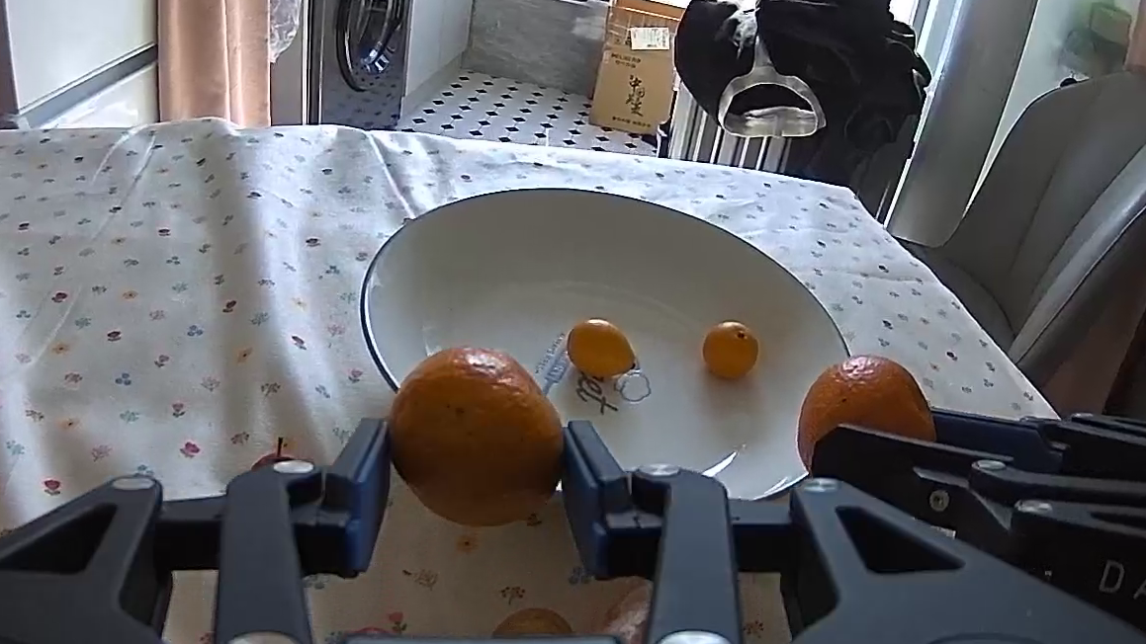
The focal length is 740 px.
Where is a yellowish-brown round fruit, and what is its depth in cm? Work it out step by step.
Position in the image: (474, 431)
Edge pixels: (476, 349), (476, 525)
Apparent span = 525 - 349 = 176 px
True span ≈ 3.5 cm
Depth = focal length · true span / apparent span = 740 · 3.5 / 176 = 14.7 cm
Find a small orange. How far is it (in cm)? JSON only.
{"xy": [880, 395], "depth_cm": 16.7}
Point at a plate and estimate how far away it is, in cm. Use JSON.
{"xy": [500, 270], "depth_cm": 34.6}
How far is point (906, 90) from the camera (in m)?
1.028
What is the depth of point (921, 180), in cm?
117.4
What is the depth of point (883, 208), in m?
1.233
